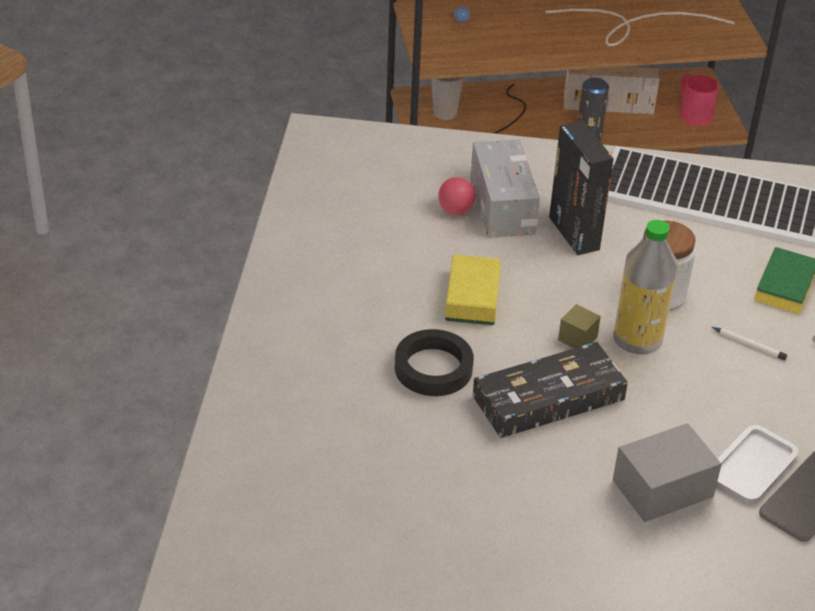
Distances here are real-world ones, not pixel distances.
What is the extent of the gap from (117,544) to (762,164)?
1368mm

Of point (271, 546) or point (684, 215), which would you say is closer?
point (271, 546)

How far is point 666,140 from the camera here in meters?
3.289

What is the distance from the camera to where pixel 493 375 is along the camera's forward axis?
2140 millimetres

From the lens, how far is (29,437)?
3198 millimetres

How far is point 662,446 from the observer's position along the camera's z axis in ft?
6.617

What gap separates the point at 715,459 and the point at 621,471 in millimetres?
118

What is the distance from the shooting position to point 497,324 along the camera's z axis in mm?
2268

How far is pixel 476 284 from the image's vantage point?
7.469 feet

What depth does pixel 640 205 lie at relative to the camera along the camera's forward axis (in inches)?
97.19

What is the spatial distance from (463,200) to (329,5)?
2151 millimetres

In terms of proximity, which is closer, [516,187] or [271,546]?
[271,546]

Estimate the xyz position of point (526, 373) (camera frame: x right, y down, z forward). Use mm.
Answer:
(159, 91, 2145)

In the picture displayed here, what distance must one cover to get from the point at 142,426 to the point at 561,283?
3.948 ft

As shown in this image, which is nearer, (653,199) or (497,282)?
(497,282)

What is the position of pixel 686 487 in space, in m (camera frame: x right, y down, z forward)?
(0.346, 0.226, 1.997)

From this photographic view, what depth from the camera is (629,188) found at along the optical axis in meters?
2.489
